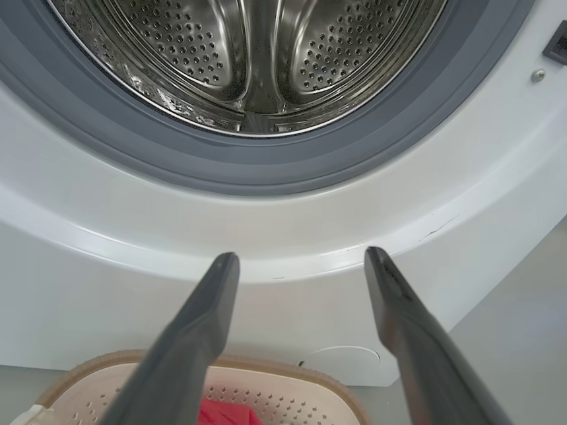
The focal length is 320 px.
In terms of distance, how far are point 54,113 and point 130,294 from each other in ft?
0.460

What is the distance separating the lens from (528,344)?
560 mm

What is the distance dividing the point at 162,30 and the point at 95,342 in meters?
0.372

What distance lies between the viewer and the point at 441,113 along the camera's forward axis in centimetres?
19.1

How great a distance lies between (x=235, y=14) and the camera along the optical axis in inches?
16.29

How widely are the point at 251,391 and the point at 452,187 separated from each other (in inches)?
9.65

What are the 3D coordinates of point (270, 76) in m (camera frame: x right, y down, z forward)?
(-0.018, -0.192, 0.450)

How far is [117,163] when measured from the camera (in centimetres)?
20.7

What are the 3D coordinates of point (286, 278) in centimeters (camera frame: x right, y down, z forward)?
(0.3, 5.2, 25.7)

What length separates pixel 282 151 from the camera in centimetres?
21.8

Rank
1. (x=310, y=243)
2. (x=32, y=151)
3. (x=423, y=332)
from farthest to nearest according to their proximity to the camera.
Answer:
1. (x=310, y=243)
2. (x=32, y=151)
3. (x=423, y=332)

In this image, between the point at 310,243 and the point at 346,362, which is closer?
the point at 310,243

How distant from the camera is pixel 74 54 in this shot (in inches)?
8.26

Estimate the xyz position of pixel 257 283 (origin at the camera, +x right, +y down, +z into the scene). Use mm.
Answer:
(-20, 56, 257)

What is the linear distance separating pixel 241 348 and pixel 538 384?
525mm

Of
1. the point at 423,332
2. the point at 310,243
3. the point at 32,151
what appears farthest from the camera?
the point at 310,243

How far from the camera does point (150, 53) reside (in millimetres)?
428

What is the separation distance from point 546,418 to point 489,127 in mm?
525

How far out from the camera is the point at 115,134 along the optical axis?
7.65 inches

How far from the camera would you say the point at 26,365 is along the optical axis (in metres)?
0.325

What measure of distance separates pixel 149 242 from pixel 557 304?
0.861 meters

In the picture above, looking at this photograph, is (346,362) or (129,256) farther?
(346,362)
